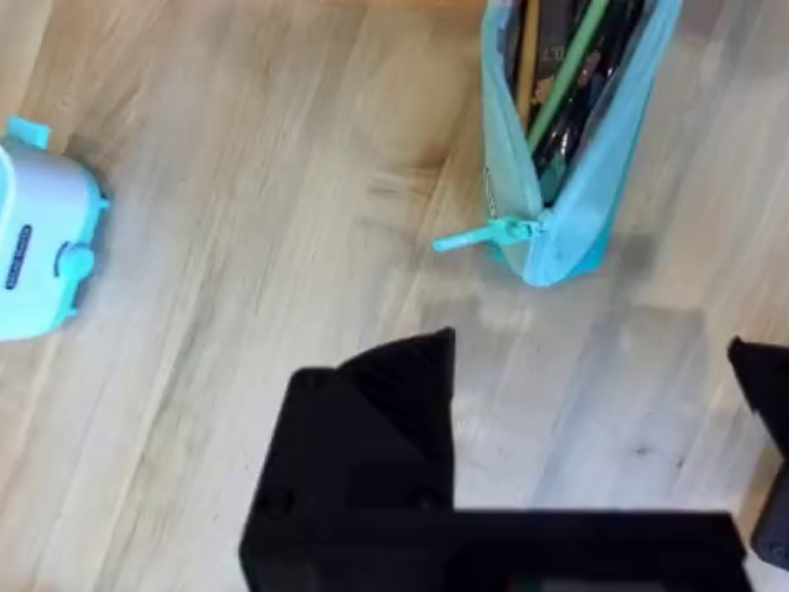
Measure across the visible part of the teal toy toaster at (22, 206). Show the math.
True size: about 15.0 cm
Edge pixels: (22, 120), (22, 337)
Apparent size = 337 - 120 = 217 px
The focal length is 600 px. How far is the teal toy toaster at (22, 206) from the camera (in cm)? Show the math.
Depth = focal length * true size / apparent size = 600 * 15.0 / 217 = 41.5 cm
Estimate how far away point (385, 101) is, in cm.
42.1
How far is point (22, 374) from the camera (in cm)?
47.1
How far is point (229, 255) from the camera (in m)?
0.439
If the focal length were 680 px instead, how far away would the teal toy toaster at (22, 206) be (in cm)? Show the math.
Depth = focal length * true size / apparent size = 680 * 15.0 / 217 = 47.0 cm
